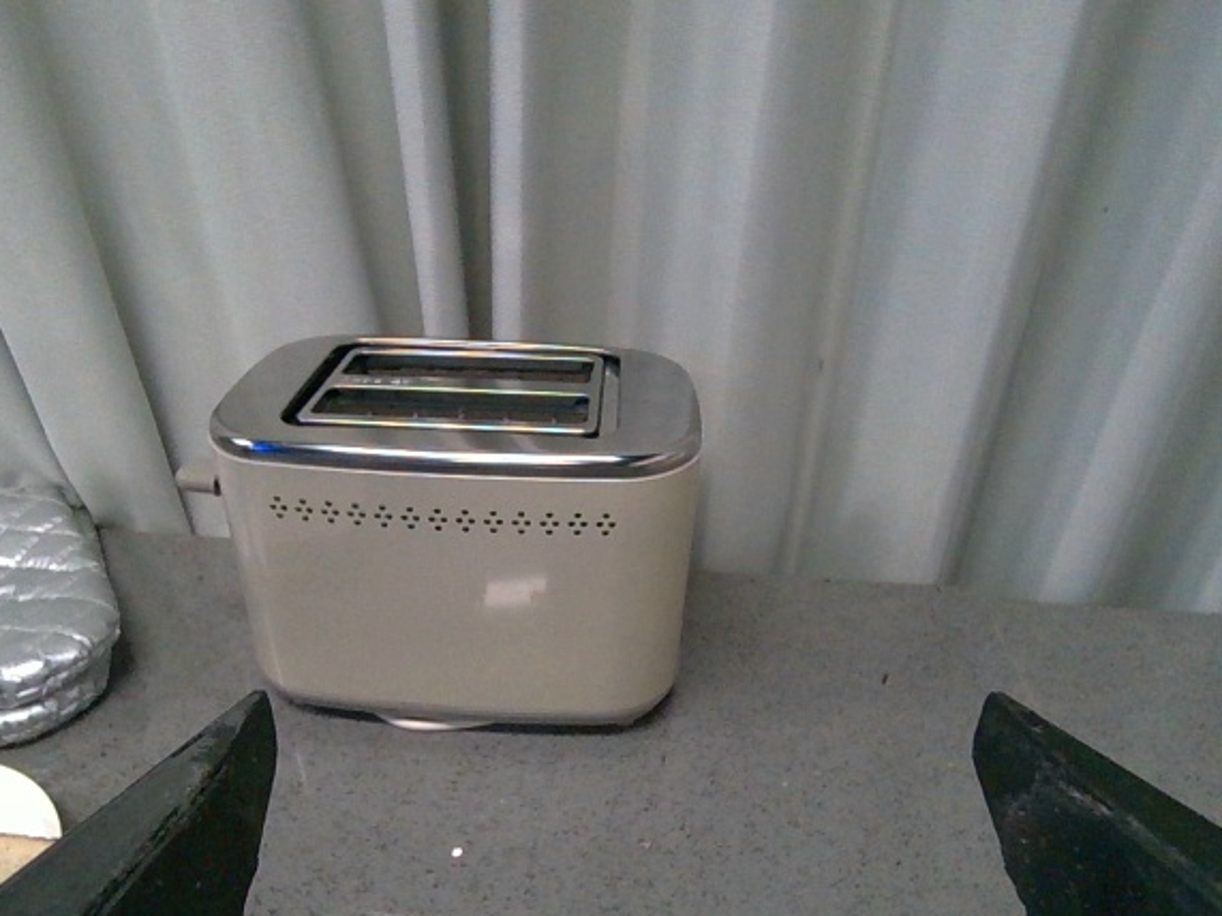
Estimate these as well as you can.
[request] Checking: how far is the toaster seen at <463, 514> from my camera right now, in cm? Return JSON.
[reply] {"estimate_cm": 40.9}
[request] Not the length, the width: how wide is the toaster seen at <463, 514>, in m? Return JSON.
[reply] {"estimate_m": 0.235}
